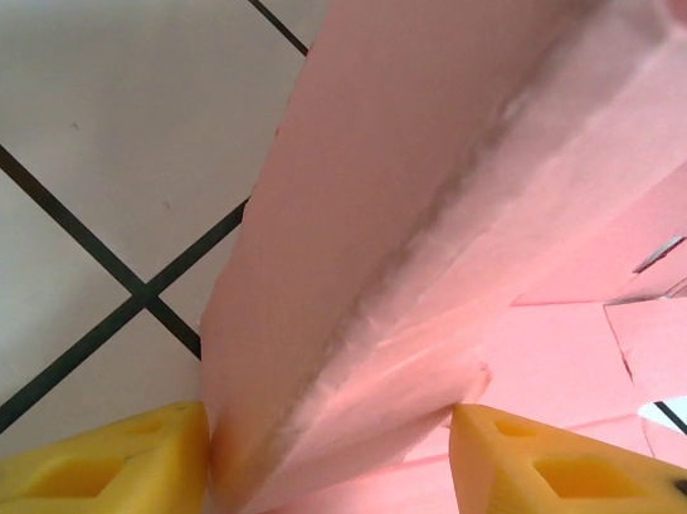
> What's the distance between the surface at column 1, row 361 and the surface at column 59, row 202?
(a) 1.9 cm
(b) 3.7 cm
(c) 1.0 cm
b
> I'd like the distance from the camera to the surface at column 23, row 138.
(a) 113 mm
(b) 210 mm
a
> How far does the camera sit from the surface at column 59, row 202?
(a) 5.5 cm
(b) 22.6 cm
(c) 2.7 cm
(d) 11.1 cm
d
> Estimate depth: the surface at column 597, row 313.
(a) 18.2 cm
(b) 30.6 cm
a
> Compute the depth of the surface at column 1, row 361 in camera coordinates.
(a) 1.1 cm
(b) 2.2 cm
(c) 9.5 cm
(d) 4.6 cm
c
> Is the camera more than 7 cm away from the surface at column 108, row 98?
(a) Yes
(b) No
a
